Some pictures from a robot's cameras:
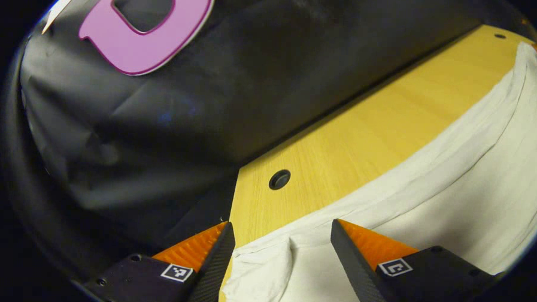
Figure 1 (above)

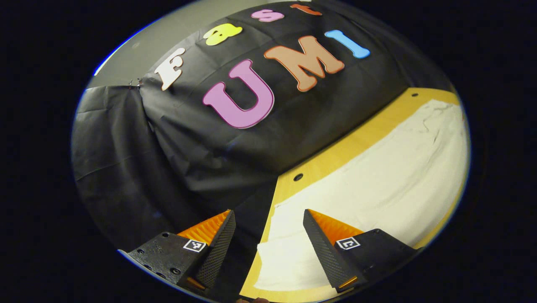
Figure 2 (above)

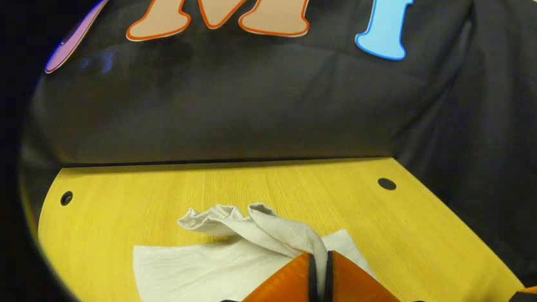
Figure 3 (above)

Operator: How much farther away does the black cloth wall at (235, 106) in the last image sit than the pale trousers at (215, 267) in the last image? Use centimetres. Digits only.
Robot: 20.6
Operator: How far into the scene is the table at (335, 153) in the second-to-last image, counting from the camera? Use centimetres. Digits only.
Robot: 58.9
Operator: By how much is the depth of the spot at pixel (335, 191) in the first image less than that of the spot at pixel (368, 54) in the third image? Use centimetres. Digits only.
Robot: 12.5
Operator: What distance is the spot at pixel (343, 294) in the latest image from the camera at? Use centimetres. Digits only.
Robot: 7.3
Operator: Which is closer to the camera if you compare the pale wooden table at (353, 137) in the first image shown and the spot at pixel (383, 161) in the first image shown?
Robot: spot at pixel (383, 161) in the first image shown
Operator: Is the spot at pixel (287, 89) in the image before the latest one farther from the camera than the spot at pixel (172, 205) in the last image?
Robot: Yes
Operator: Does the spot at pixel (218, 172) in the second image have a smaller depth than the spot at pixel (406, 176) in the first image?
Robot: No
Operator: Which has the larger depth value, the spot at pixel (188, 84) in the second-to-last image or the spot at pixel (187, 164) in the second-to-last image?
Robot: spot at pixel (187, 164) in the second-to-last image
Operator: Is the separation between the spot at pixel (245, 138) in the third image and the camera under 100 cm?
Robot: Yes
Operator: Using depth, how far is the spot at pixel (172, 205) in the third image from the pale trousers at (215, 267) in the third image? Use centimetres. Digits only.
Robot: 19.7
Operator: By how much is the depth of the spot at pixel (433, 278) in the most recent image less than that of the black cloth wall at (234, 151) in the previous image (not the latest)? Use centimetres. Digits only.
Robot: 53.2
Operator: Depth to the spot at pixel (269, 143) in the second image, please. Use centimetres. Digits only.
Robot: 75.3
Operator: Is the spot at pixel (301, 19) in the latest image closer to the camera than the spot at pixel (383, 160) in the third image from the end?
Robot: No
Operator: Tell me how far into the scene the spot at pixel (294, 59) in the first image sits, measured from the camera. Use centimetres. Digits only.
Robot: 41.5
